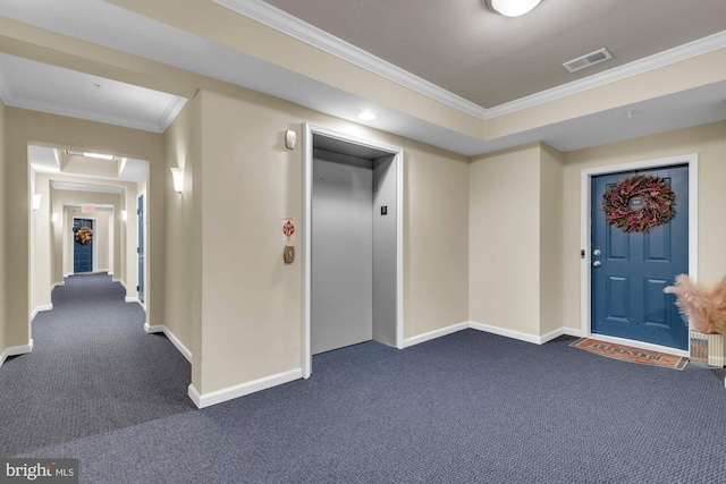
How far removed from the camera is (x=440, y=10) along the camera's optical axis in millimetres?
2219

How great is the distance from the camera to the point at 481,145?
4.12 meters

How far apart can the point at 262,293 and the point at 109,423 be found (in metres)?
1.25

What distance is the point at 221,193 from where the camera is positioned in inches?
101

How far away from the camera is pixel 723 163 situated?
3311mm

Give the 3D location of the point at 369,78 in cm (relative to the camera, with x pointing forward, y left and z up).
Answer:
(285, -5, 134)

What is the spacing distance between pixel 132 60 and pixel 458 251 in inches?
149

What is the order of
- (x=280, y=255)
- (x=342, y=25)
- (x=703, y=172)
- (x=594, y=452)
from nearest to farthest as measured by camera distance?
1. (x=594, y=452)
2. (x=342, y=25)
3. (x=280, y=255)
4. (x=703, y=172)

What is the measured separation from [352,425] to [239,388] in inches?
37.2

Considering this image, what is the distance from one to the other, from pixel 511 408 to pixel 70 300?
7.96 m

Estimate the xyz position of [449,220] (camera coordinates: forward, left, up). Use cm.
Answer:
(439, -110, 27)

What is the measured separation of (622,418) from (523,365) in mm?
1009

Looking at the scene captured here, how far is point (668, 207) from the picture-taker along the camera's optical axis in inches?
144

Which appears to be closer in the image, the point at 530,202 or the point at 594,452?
the point at 594,452

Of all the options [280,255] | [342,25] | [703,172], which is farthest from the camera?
[703,172]

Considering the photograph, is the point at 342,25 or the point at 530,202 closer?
the point at 342,25

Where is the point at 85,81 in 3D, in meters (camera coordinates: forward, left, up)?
(3.01, 2.41, 1.40)

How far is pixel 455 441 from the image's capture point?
6.71 feet

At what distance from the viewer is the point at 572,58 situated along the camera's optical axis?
2781mm

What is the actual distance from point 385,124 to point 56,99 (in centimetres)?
323

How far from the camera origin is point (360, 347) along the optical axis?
12.7 feet

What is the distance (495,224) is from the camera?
438cm
